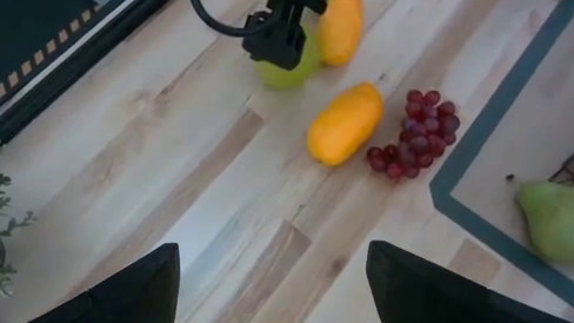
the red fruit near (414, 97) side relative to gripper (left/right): right
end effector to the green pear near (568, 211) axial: 24.2 cm
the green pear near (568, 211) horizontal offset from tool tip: right 30.9 cm
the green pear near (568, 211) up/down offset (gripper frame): down 8.5 cm
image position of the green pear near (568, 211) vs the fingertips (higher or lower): higher
